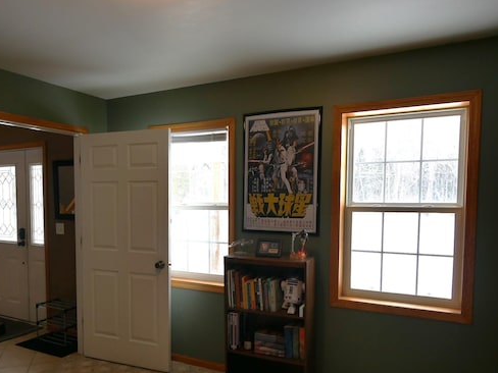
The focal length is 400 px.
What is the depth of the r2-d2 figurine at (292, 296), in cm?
286.5
